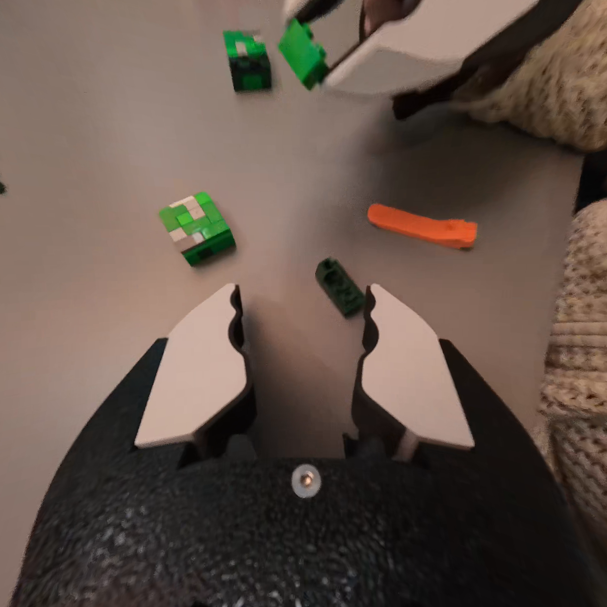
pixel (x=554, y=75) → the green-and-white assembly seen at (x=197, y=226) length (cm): 27
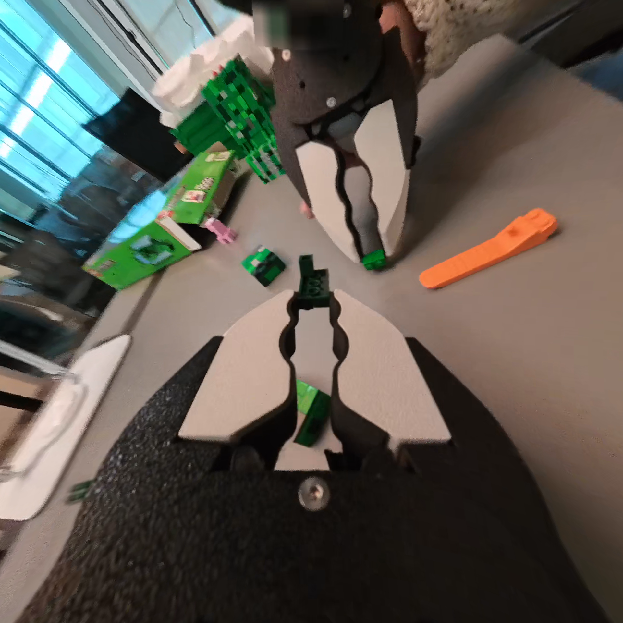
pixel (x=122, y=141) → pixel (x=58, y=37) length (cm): 393
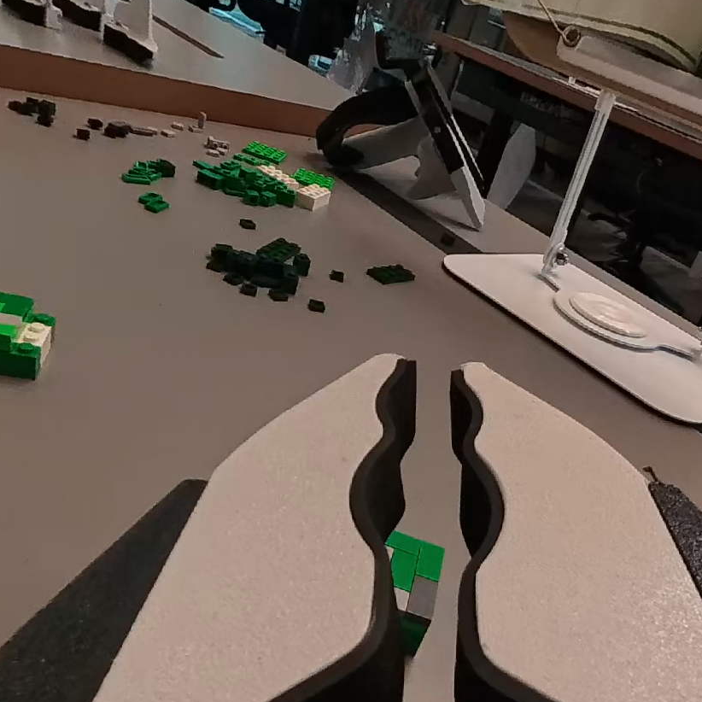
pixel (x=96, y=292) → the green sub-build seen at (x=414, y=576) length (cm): 21
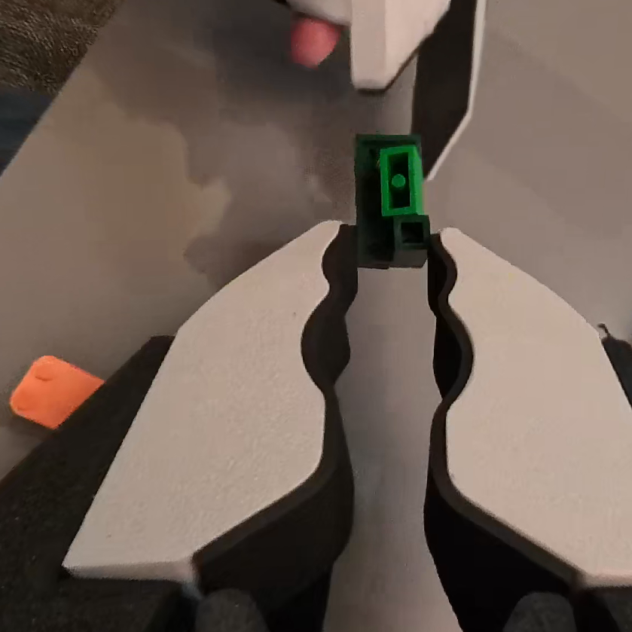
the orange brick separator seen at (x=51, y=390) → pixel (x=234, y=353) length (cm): 9
